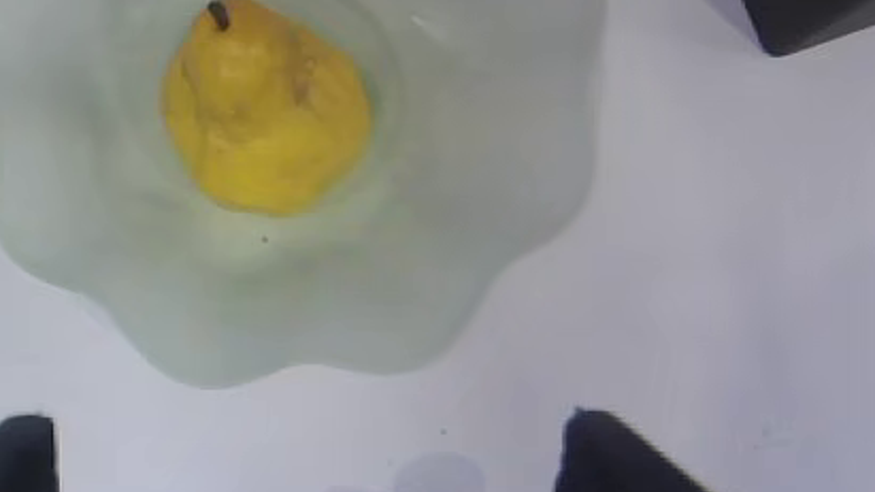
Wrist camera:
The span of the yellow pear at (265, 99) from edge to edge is 0.070 m.
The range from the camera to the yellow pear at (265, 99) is 0.325 m.
